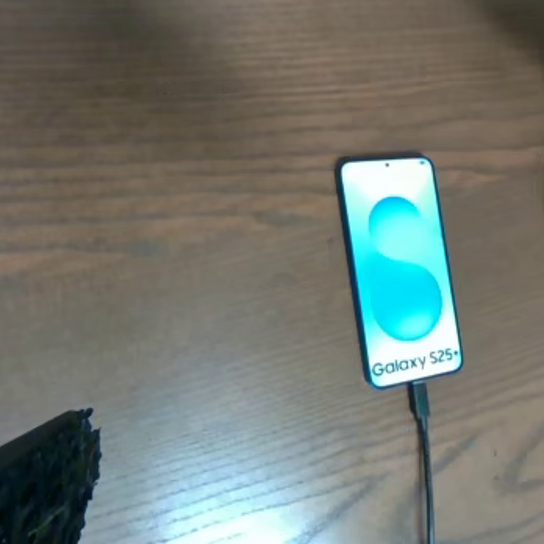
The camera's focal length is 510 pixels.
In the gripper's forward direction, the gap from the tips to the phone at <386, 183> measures 27.7 cm.
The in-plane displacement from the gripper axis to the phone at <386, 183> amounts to 4.0 cm to the right and 3.5 cm down.
